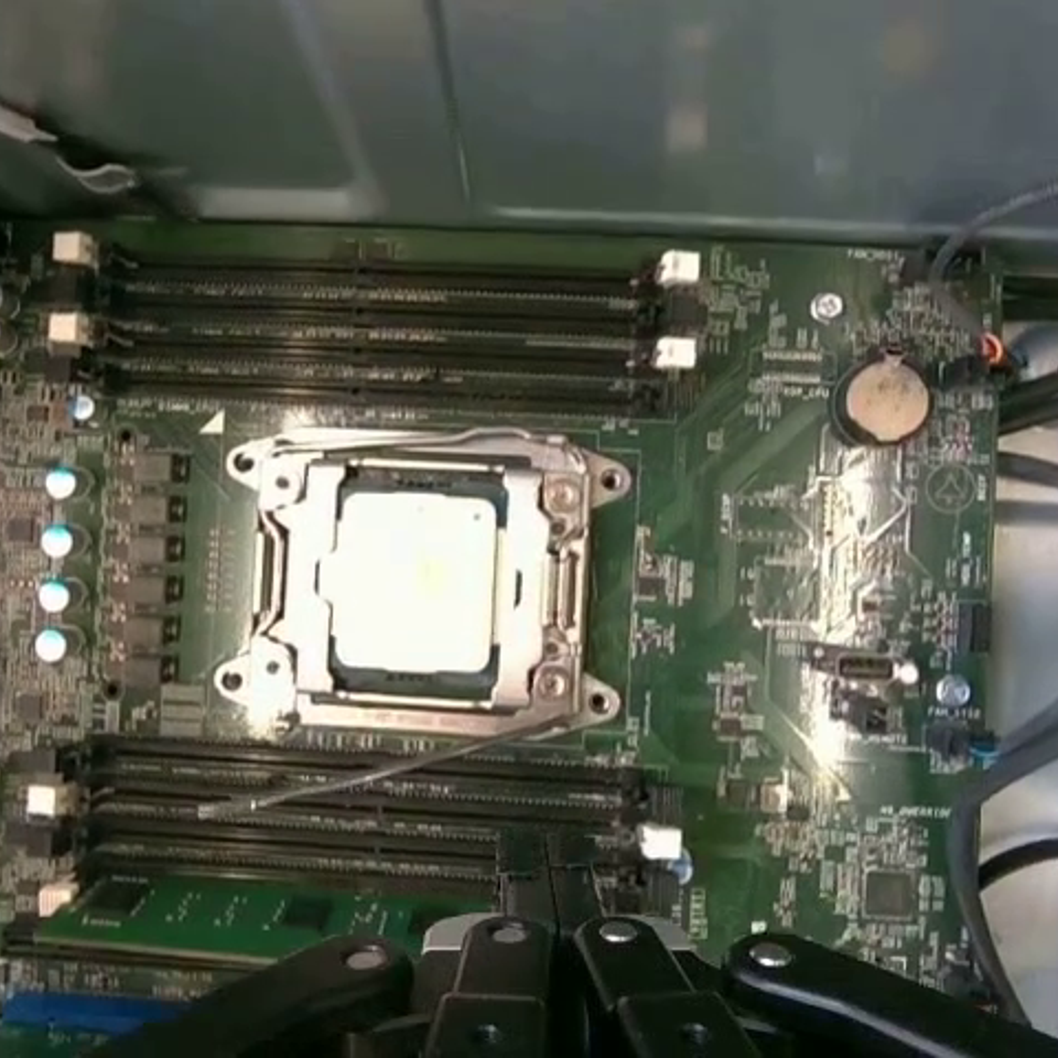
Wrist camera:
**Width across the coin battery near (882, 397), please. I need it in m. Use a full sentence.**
The width across the coin battery near (882, 397) works out to 0.024 m.

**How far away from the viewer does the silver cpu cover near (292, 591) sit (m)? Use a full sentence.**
In camera coordinates, the silver cpu cover near (292, 591) has a depth of 0.218 m.

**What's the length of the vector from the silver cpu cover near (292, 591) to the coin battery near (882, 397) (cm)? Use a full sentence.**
The silver cpu cover near (292, 591) and the coin battery near (882, 397) are 15.3 cm apart.

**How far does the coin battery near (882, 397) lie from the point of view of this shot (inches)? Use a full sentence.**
In camera coordinates, the coin battery near (882, 397) has a depth of 8.4 in.

